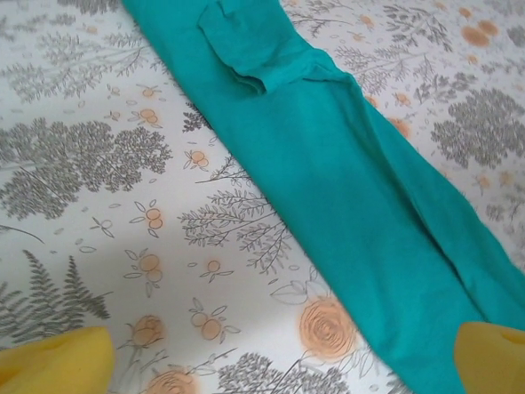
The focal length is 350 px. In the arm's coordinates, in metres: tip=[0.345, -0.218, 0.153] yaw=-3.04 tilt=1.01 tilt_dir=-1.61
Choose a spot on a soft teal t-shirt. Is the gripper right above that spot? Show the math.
Soft teal t-shirt: at (400, 245)
Where the gripper would land: (236, 385)
Gap right in the image ≈ 0.122 m
Gap up in the image ≈ 0.099 m
Image right, in the arm's axes = (cos(yaw), sin(yaw)) = (cos(-3.04), sin(-3.04)) = (-0.995, -0.101)
Image up, in the arm's axes = (-sin(yaw), cos(yaw)) = (0.101, -0.995)
Move = gap right × image right + gap up × image up = 0.122 × (-0.995, -0.101) + 0.099 × (0.101, -0.995) = (-0.111, -0.111) m
Goal = tip + move = (0.345, -0.218) + (-0.111, -0.111) = (0.234, -0.329) m
Length of the move = √((-0.111)² + (-0.111)²) = 0.157 m
Lined up (within 0.02 m)? 0.157 ≥ 0.02, so no
